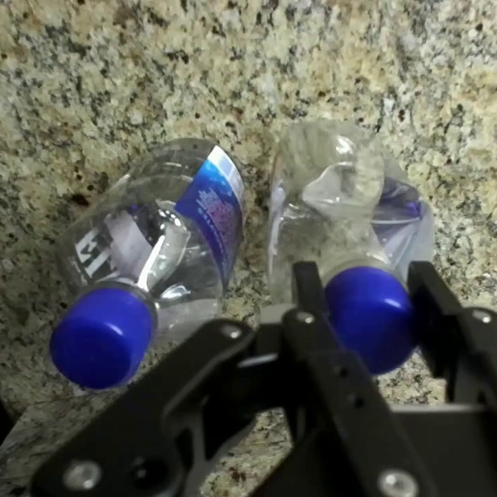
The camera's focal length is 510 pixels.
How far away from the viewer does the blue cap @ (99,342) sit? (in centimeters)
15.9
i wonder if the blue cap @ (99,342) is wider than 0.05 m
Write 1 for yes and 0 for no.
0
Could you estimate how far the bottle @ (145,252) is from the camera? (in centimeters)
18.9
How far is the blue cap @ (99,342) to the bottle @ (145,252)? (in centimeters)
4.1
